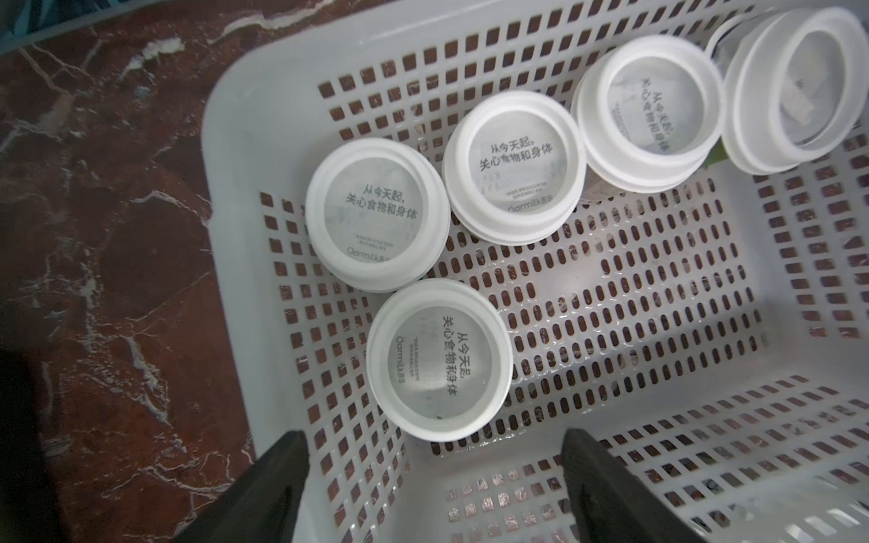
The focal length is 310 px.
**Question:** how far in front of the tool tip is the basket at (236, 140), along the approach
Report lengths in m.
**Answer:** 0.077 meters more.

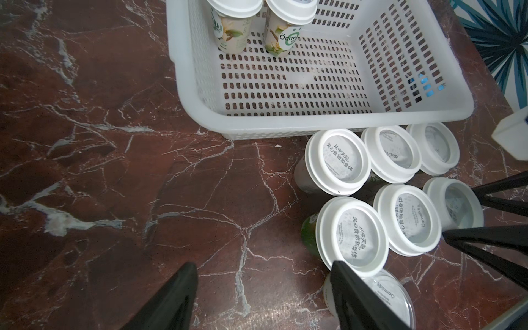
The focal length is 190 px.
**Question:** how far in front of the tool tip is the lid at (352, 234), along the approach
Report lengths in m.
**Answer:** 0.071 meters more.

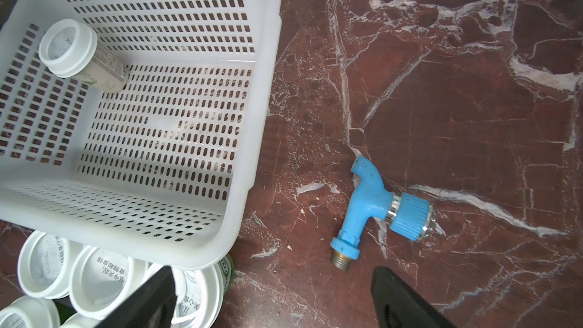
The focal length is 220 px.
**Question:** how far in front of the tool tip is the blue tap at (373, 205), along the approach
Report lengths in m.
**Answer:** 0.108 meters more.

